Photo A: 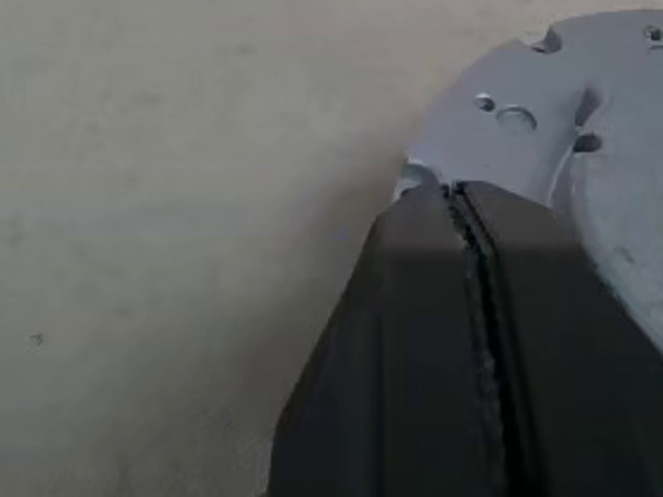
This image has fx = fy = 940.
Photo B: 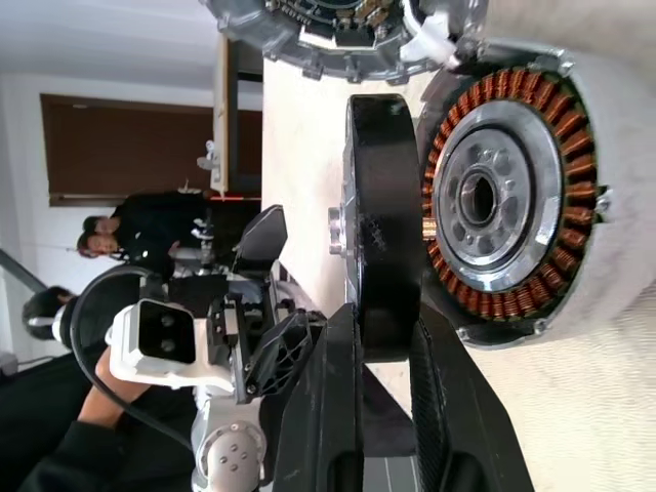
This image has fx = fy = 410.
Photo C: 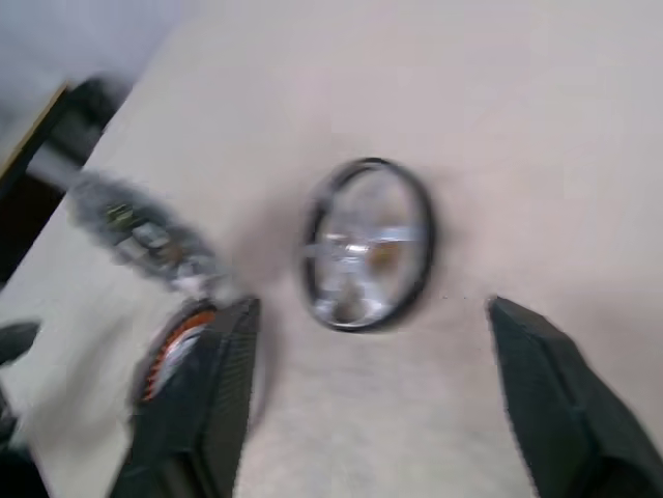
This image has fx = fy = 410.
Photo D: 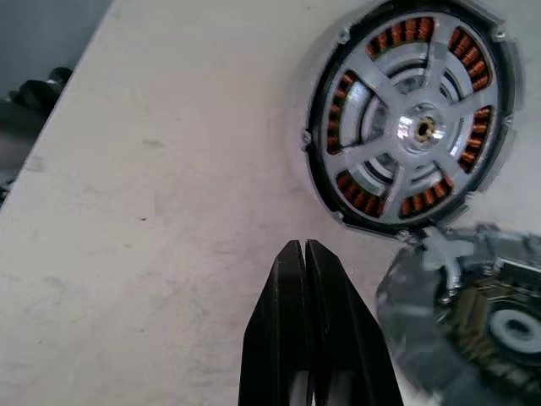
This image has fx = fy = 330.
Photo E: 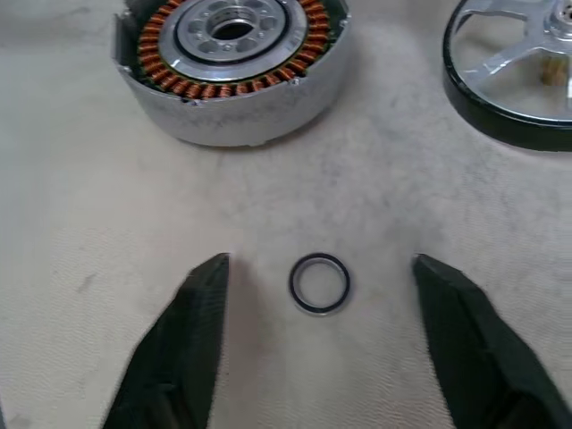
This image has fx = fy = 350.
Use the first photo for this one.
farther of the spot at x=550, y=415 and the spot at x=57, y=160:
The spot at x=57, y=160
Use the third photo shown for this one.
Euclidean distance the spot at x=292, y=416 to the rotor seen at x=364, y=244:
0.08 m
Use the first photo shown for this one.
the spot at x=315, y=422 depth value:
0.06 m
